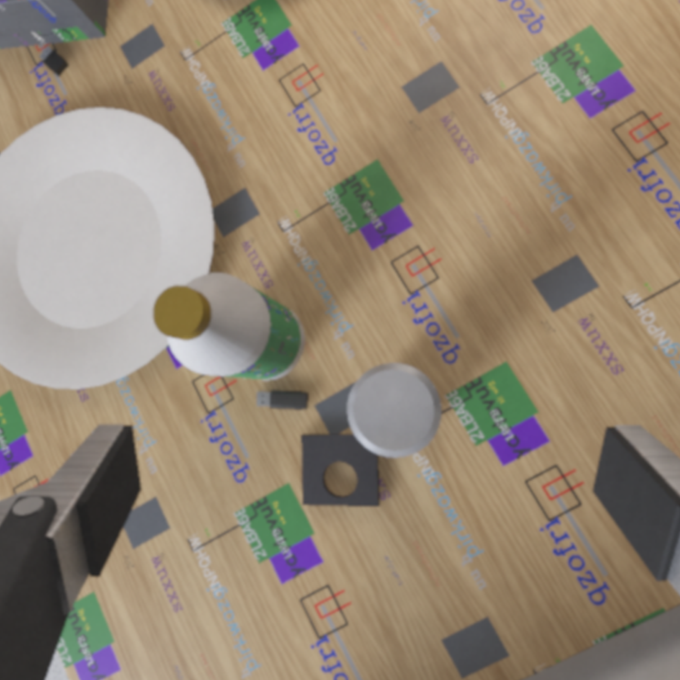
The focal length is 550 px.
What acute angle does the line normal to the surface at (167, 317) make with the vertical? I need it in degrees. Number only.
0
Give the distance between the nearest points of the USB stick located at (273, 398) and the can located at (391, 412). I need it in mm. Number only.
52
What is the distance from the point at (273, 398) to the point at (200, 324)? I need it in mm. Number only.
165
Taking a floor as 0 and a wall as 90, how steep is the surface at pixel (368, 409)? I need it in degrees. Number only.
0
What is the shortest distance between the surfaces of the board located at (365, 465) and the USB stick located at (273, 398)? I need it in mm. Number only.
20
